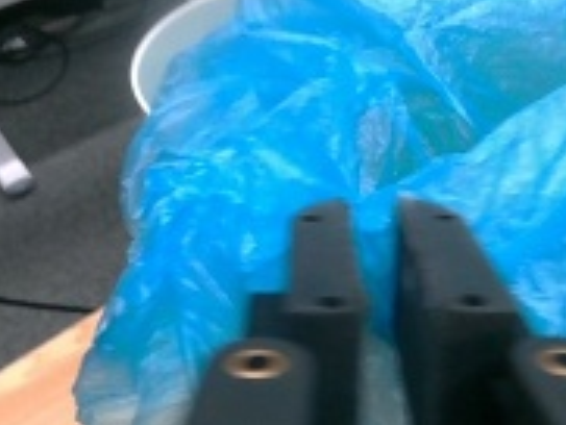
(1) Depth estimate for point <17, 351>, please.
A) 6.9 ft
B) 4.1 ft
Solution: B)
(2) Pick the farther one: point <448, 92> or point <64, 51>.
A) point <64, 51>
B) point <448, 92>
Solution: A)
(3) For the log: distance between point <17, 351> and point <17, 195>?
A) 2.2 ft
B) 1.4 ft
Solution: B)
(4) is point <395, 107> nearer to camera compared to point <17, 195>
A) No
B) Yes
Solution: B)
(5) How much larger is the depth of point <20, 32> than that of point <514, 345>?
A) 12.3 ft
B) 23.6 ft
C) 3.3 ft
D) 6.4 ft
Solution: D)
